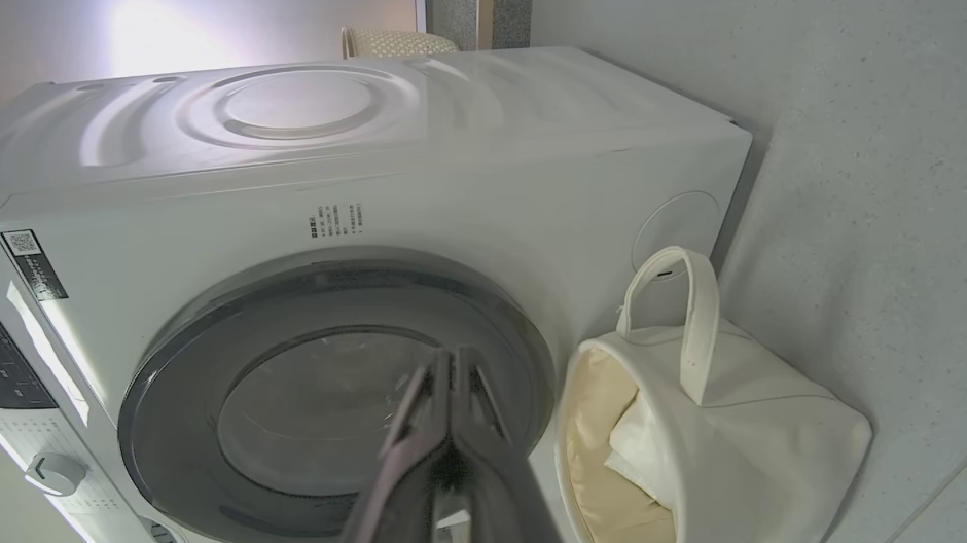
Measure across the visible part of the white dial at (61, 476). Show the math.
Actual size ≈ 5.1 cm
Endpoints: (33, 460), (78, 486)
Size in the image = sqrt((78 - 33)^2 + (486 - 460)^2) = 52 px
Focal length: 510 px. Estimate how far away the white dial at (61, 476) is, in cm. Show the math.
Depth = focal length * actual size / size in the image = 510 * 5.1 / 52 = 50.0 cm
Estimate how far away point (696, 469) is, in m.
0.368
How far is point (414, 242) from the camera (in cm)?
47.7
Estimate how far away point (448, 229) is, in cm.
47.6
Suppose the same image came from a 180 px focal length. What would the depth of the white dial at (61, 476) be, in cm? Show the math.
Depth = focal length * actual size / size in the image = 180 * 5.1 / 52 = 17.7 cm
